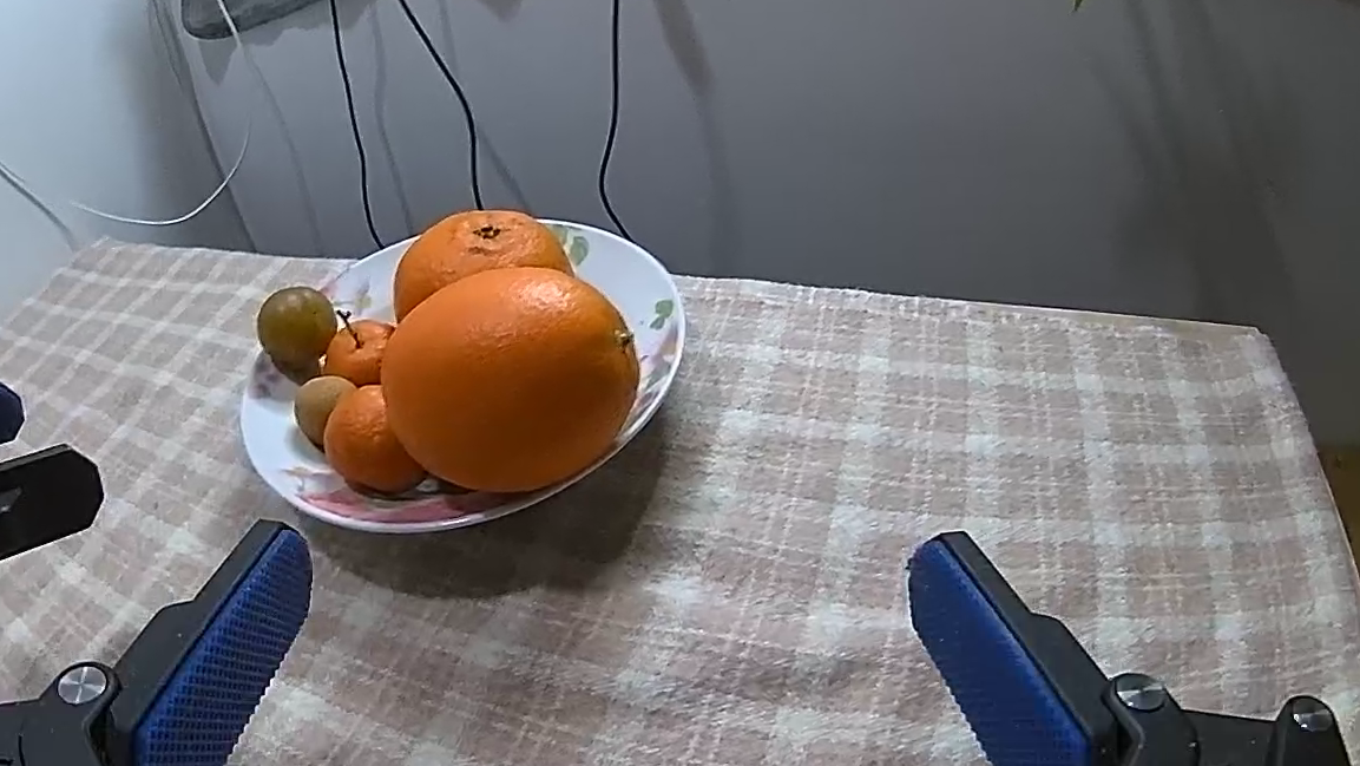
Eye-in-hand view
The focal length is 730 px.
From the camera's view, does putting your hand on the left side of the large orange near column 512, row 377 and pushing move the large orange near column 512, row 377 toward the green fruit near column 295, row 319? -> No.
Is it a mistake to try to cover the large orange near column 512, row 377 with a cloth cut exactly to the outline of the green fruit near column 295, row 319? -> Yes.
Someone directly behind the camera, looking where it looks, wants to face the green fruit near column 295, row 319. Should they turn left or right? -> Left.
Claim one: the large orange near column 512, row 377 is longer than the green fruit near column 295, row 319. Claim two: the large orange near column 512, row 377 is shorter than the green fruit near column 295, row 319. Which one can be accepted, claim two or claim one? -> Claim one.
